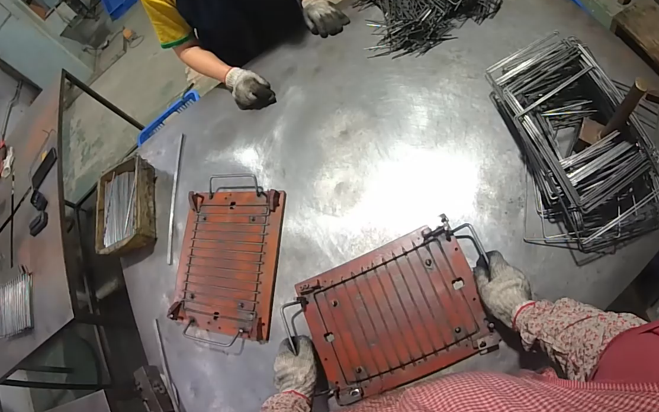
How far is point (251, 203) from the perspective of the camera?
2.514 ft

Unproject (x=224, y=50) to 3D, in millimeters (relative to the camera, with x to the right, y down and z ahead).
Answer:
(-293, -430, 921)

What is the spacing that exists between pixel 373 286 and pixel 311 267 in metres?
0.130

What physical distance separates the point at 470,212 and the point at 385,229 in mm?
160

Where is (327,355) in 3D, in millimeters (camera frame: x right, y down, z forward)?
(-2, 271, 622)

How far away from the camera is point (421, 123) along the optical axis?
708 millimetres

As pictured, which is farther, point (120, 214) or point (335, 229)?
point (120, 214)

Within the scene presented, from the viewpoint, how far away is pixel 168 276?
0.795 meters

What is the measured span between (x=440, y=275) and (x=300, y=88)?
1.750ft

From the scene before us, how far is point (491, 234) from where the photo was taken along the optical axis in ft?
1.983

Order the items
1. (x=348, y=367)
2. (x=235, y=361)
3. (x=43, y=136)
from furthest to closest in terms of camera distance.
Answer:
(x=43, y=136) > (x=235, y=361) > (x=348, y=367)

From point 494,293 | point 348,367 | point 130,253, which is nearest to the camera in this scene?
point 494,293

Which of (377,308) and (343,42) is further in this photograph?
(343,42)

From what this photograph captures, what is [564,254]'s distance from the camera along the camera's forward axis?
547mm

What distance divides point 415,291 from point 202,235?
476 mm

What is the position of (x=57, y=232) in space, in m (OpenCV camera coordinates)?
(-0.804, 0.104, 0.865)

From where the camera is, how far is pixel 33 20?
1.855m

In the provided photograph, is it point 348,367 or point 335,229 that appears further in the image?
point 335,229

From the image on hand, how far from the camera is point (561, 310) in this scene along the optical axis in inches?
15.90

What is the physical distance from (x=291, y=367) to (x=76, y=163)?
2.603m

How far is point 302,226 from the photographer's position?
0.726 meters

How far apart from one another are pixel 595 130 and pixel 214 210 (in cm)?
80.7

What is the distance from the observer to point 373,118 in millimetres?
747
